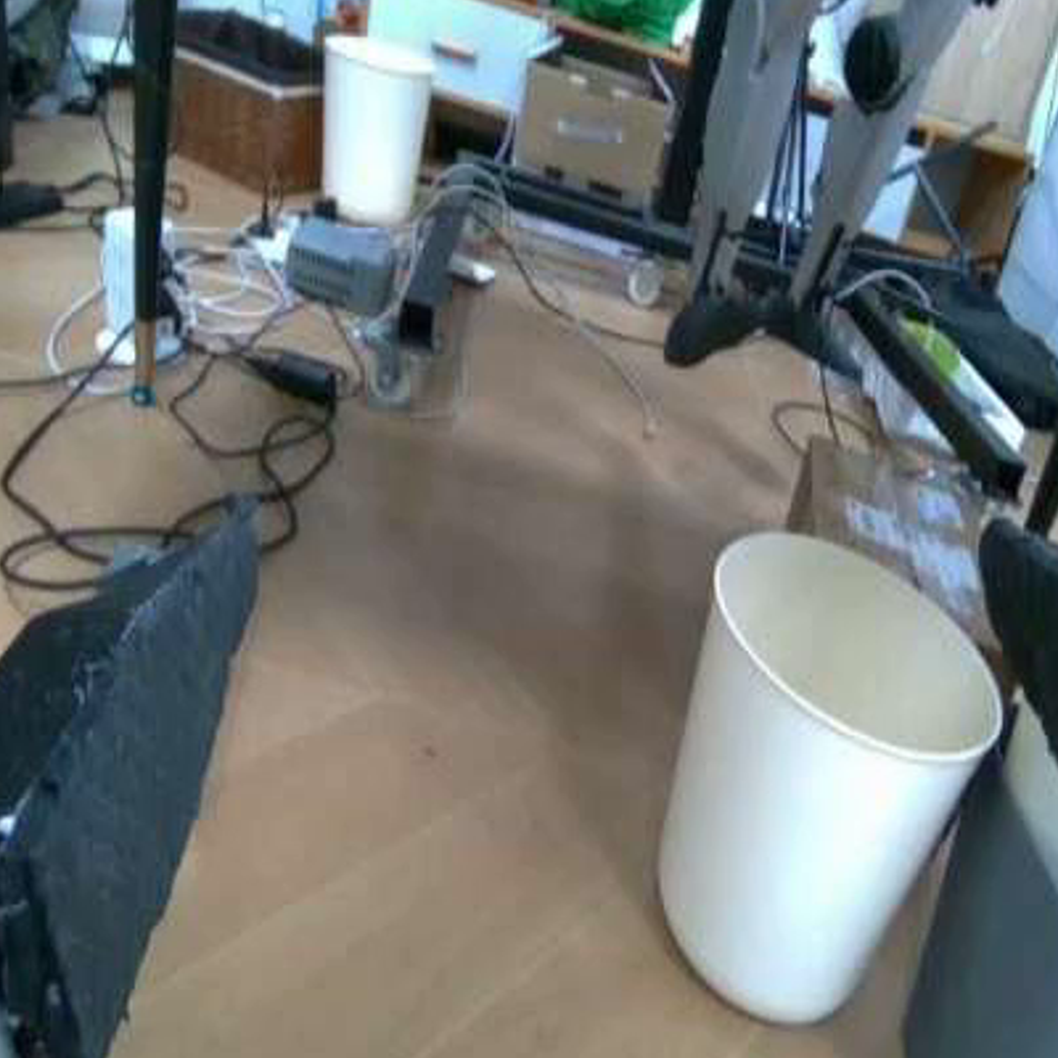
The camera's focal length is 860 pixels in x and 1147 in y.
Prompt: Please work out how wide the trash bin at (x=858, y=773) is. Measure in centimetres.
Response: I'd estimate 20.0cm.

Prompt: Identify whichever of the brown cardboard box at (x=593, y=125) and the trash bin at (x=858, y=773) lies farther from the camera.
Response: The brown cardboard box is more distant.

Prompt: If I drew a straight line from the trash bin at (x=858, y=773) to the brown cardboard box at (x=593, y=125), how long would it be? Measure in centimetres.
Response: My estimate is 172.0cm.

